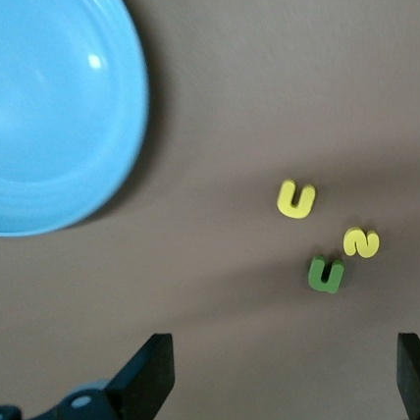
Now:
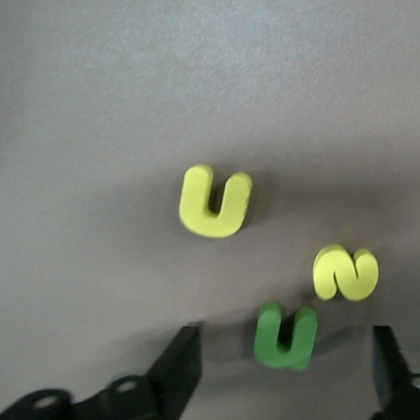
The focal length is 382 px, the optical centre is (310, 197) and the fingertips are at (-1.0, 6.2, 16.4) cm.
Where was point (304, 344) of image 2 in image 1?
[335, 280]
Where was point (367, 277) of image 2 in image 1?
[373, 245]
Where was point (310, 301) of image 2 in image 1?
[341, 256]
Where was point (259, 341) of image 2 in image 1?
[311, 275]
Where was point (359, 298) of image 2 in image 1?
[368, 256]
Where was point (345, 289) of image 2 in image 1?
[360, 251]
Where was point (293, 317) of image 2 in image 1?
[331, 264]
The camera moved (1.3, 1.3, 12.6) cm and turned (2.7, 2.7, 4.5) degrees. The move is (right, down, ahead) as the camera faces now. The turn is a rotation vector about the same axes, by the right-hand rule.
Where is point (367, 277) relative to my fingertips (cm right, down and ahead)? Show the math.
Match in image 1: (373, 245)
Lens distortion: small, but the shift is too small to rely on once the turn is undone
Depth ≈ 14.6 cm
Right of the camera = (x − centre x) × depth ÷ focal length = (367 − 310) × 14.6 ÷ 382 = 2.2 cm
Down from the camera = (y − centre y) × depth ÷ focal length = (277 − 197) × 14.6 ÷ 382 = 3.1 cm
Offset = (right, down, depth) − fingertips = (2.2, 3.1, 14.6) − (-1.0, 6.2, 16.4) = (3.2, -3.1, -1.8) cm
Between the fingers? no
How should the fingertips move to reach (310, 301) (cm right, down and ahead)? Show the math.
Match in image 1: (341, 256)
Lens distortion: small
With the camera's turn undone = (341, 256) rotated by (-2.7, -2.7, -4.5) degrees = (328, 272)
Disparity in y = 272 − 301 = -29 px
Pixels from centre = 272 − 197 = 75 px
Depth = (focal length × move down − pixels from centre × move ahead) ÷ disparity = (382 × 1.3 − 75 × 12.6) ÷ (-29) = (496.6 − 945) ÷ (-29) = -448.4 ÷ (-29) = 15.5 cm
Right of the camera = (x − centre x) × depth ÷ focal length = (310 − 310) × 15.5 ÷ 382 = 0.0 cm
Down from the camera = (y − centre y) × depth ÷ focal length = (301 − 197) × 15.5 ÷ 382 = 4.2 cm
Offset = (right, down, depth) − fingertips = (0.0, 4.2, 15.5) − (-1.0, 6.2, 16.4) = (1.0, -2.0, -0.9) cm
Between the fingers? no
